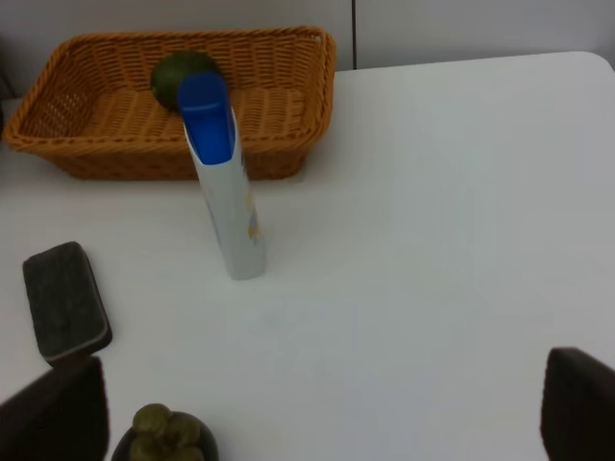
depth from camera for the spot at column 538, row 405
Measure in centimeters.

roughly 38.4 cm

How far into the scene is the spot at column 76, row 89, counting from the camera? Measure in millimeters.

roughly 621 mm

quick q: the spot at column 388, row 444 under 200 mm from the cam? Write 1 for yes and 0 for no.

0

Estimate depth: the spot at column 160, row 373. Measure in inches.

roughly 16.5 in

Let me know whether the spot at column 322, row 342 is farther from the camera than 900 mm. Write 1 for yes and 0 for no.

0

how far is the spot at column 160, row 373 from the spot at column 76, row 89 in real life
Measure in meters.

roughly 0.350 m

